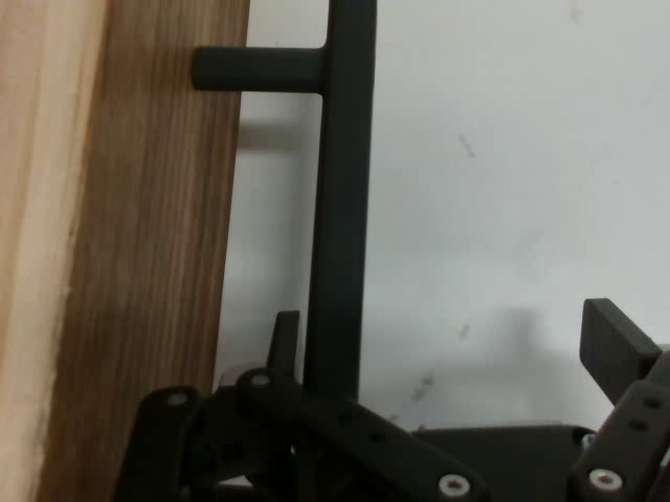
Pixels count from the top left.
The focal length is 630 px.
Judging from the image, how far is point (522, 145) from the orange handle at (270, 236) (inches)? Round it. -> No orange handle in this image
